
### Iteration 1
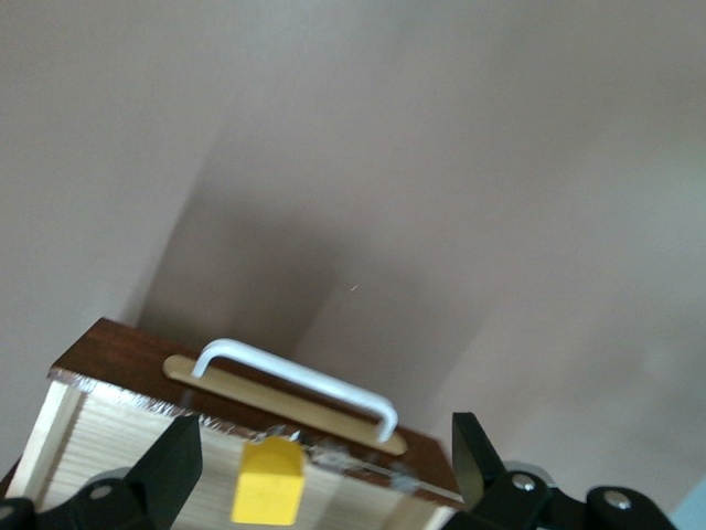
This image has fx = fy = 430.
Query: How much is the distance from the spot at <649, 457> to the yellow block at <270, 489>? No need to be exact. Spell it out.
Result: fifty-seven centimetres
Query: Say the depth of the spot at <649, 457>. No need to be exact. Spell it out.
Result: sixty-one centimetres
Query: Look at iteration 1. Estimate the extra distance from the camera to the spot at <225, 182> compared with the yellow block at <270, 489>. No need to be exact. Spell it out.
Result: eight centimetres

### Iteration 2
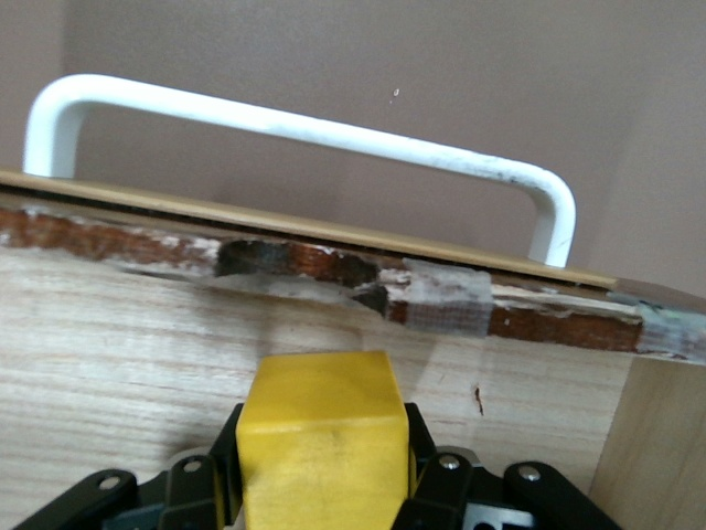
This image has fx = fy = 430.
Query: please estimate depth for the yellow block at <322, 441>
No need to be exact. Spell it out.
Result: twelve centimetres
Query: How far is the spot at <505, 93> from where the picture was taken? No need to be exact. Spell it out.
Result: twenty-six centimetres

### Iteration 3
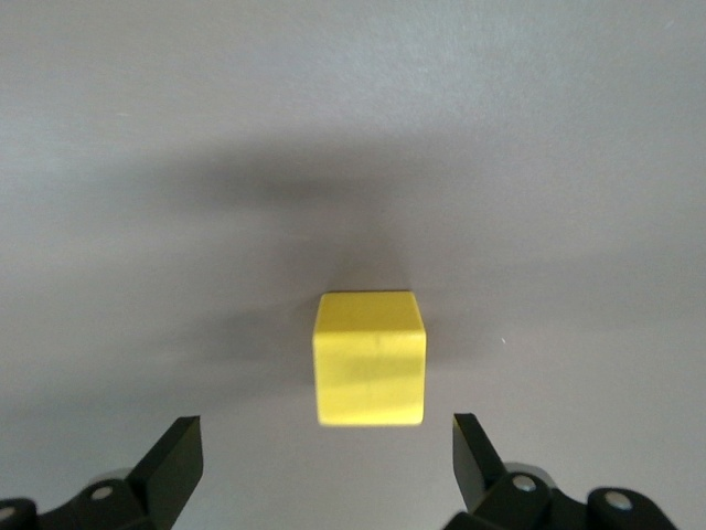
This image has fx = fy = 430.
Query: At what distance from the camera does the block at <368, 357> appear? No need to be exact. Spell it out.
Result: nineteen centimetres

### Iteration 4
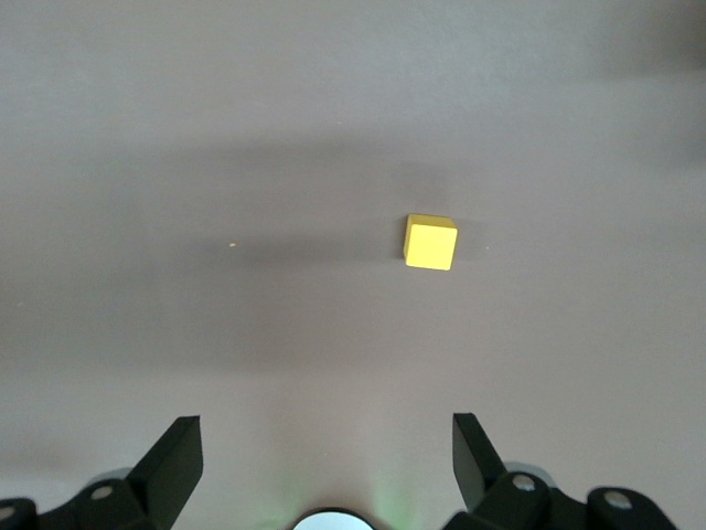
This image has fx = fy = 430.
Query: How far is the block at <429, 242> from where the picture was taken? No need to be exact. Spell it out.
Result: forty-eight centimetres
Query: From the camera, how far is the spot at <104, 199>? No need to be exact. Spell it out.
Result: fifty-two centimetres
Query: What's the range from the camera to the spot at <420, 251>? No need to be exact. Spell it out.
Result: forty-eight centimetres
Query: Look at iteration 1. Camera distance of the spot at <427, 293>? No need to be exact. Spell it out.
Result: forty-eight centimetres
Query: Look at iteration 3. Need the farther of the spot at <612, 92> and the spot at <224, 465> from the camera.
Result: the spot at <224, 465>
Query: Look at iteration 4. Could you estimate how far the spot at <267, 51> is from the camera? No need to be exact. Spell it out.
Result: forty-five centimetres
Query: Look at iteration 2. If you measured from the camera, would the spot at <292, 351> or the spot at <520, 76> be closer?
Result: the spot at <292, 351>
